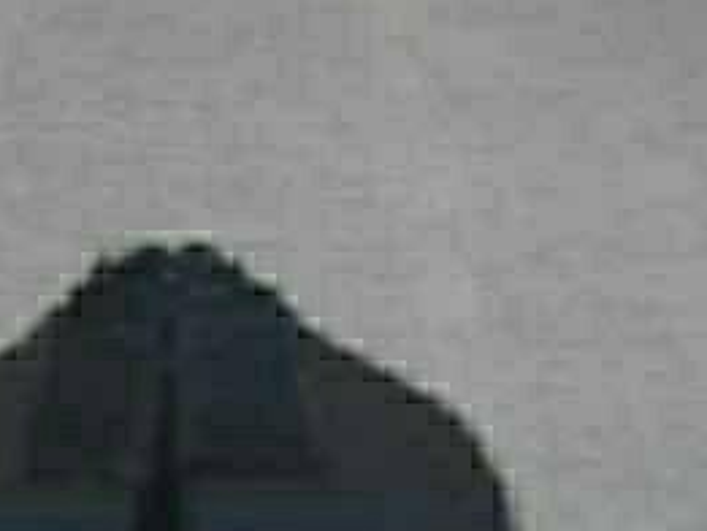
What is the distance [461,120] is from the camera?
2.965 meters

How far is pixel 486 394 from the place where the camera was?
7.181 ft

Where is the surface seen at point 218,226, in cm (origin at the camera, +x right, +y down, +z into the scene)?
(-19.2, -5.6, 249.6)

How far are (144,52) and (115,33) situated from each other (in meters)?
0.123

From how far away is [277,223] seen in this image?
2.584m

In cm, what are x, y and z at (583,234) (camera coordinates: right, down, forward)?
(33.6, -4.7, 260.6)

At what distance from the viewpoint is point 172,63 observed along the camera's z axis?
315.1 centimetres

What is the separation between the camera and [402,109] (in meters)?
2.994

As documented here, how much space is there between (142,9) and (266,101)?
0.527 meters

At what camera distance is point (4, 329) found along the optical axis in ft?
7.402

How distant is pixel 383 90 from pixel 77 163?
1.977ft

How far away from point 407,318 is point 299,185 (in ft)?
1.419

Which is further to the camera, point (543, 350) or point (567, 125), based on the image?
point (567, 125)

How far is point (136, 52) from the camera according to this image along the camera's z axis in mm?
3190

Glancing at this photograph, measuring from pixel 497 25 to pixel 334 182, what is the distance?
0.819m

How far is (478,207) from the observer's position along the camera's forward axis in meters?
2.669

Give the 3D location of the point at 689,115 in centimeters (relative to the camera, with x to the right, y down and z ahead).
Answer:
(57.3, -25.9, 304.2)

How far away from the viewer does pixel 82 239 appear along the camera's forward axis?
96.91 inches

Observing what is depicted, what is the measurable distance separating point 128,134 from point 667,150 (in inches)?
34.62
